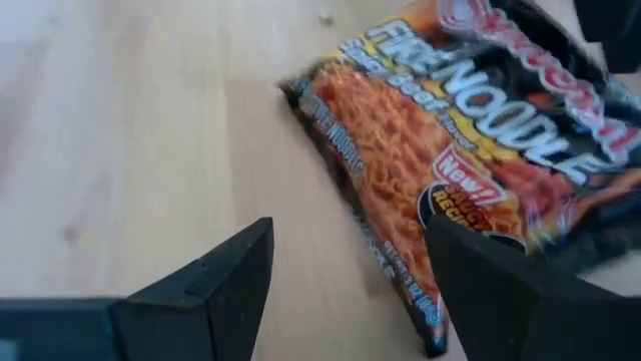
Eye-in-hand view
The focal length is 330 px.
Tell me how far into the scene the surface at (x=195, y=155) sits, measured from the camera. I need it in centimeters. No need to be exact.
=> 15 cm
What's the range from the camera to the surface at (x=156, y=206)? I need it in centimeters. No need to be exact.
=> 13 cm
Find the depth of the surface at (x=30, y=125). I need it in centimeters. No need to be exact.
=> 14 cm
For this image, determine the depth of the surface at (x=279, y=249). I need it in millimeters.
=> 124 mm
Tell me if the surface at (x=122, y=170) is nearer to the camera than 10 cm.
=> no
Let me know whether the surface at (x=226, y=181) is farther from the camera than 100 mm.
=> yes
